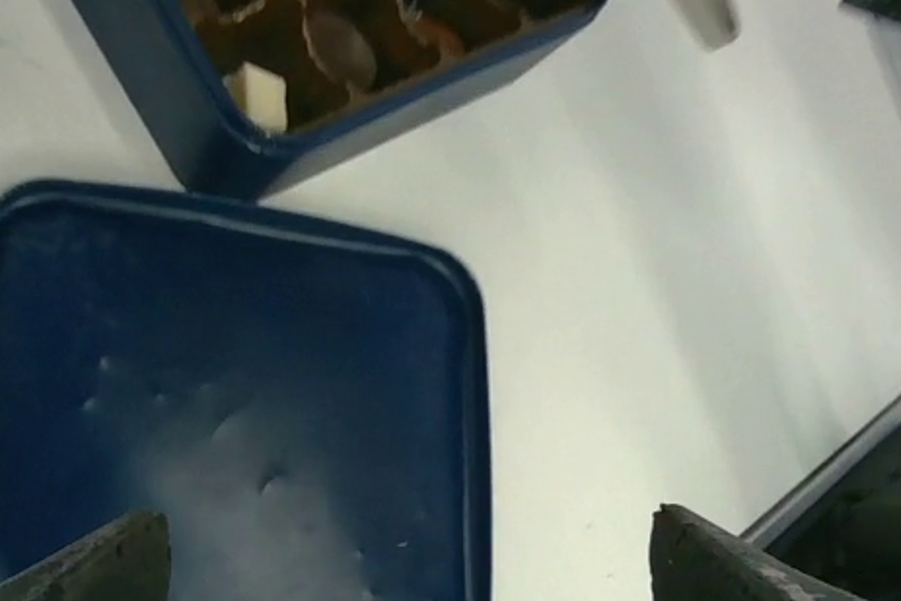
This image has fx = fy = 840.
Prompt: If the centre marker had to be moved to sit on the dark blue lid, should the marker go left or right?
Response: Left.

Prompt: Suppose you trimmed away the left half of the picture. Would most of the dark blue lid remain?
Response: No.

Prompt: As a diptych made by cutting this image in two, which panel omits the part of the blue box seen at x=236, y=160, right or left?
Response: Right.

Prompt: Which way, right or left, should the blue box seen at x=236, y=160 be pushed, as seen from the camera, to bring it to the middle of the picture?
Response: Right.

